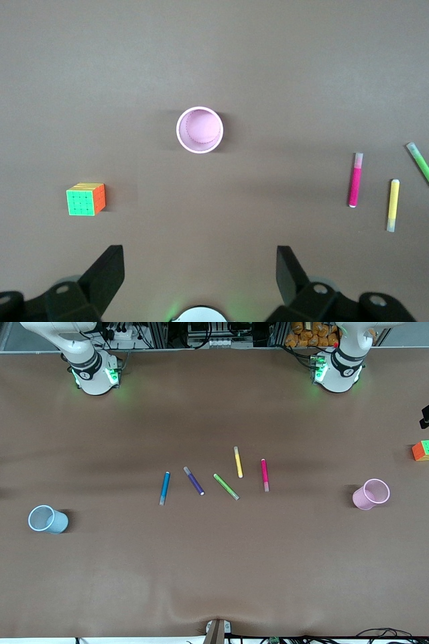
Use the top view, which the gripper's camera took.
Only counting the approach direction, the pink cup at x=200, y=129 is forward of the fingertip plane by 0.43 meters.
To bring the jaws onto the pink cup at x=200, y=129 vertically in the wrist view, the gripper should travel 0.10 meters up.
